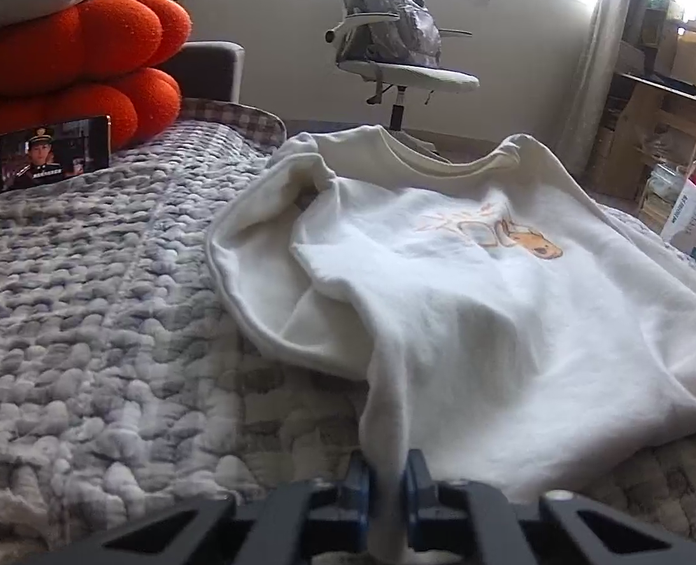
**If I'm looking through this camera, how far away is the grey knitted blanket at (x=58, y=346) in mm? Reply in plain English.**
Estimated at 238 millimeters.

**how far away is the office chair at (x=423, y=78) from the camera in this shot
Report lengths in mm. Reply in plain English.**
Approximately 1658 millimeters.

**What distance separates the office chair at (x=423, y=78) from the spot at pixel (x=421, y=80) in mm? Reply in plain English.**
They're about 12 millimeters apart.

